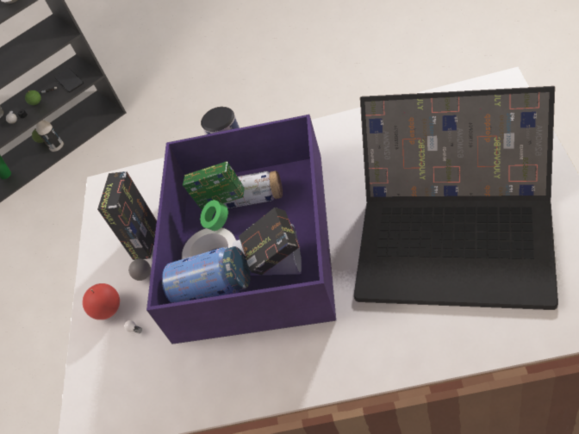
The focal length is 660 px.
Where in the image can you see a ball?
[140,269]

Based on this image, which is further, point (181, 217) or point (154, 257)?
point (181, 217)

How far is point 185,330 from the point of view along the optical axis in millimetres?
1153

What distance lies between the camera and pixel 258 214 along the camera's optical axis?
1332mm

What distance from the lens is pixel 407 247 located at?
3.909 feet

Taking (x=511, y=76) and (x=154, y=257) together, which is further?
(x=511, y=76)

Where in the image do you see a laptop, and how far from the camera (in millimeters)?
(458,199), 1231 millimeters

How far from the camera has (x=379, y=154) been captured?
1.240 m

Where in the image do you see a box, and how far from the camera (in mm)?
(268, 241), 1124 mm

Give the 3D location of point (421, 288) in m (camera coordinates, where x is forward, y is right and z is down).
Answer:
(1.135, 0.225, 0.121)

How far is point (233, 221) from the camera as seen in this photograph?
133.6cm

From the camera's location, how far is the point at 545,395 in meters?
0.834

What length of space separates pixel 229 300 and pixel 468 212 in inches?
18.23

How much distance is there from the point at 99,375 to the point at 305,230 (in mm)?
463

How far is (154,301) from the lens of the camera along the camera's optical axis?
44.29 inches

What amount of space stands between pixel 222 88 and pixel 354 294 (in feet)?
6.404

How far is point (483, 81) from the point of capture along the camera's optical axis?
1.429 m

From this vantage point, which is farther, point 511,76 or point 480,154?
point 511,76

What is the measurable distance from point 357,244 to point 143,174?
541 millimetres

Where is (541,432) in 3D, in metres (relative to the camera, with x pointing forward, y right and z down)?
(0.928, 0.348, 0.299)
